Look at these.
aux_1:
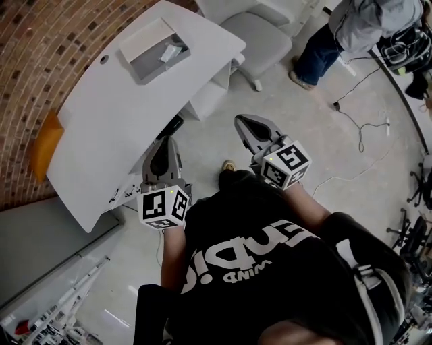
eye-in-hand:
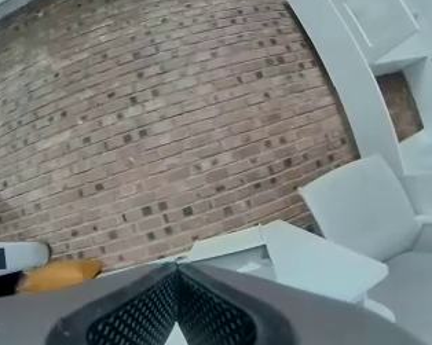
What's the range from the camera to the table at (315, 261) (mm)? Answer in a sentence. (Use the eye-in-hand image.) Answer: The camera is 525 mm from the table at (315, 261).
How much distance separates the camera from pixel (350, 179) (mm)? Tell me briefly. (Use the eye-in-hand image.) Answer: Maybe 804 mm.
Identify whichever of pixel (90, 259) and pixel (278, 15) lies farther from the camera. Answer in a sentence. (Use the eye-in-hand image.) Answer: Pixel (278, 15) is farther.
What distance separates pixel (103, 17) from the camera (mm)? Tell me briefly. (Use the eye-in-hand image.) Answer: Approximately 901 mm.
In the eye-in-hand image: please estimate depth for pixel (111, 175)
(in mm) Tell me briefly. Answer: Approximately 882 mm.
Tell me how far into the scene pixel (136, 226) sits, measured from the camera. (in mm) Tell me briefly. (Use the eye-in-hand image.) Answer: Around 894 mm.
